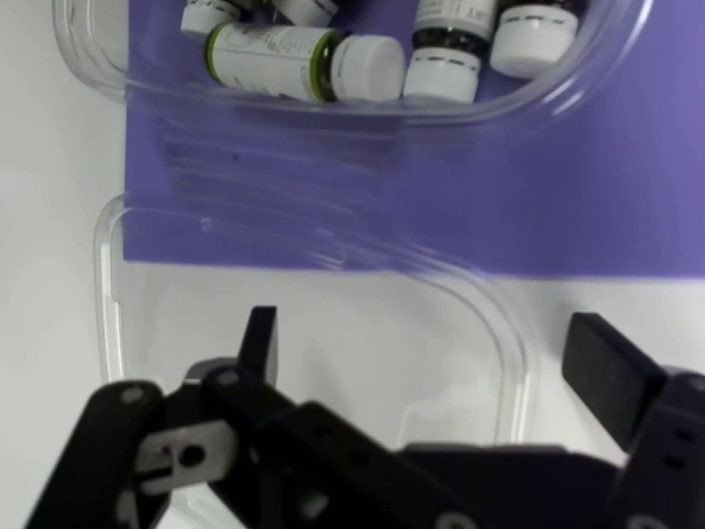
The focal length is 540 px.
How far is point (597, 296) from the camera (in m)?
0.163
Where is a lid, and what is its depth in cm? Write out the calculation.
Pixel: (443, 68)
Endpoints: (407, 70), (477, 78)
Size in pixels = √((477 − 407)² + (78 − 70)²) = 70 px
Actual size ≈ 2.1 cm
Depth = focal length × actual size / size in pixels = 540 × 2.1 / 70 = 16.2 cm
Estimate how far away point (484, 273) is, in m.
0.179
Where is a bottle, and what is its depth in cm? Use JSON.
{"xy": [313, 65], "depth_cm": 17.2}
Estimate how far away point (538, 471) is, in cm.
9.2
